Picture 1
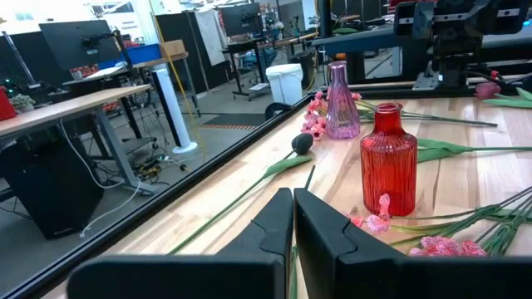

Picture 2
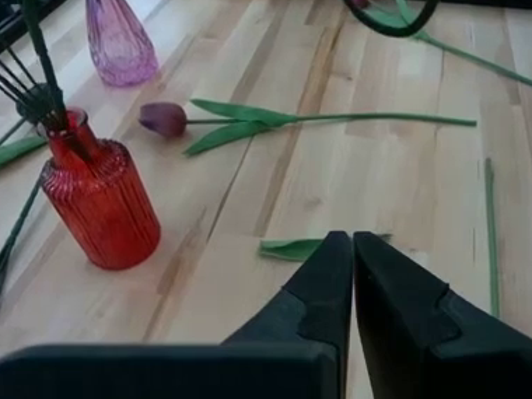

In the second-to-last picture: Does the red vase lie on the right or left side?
right
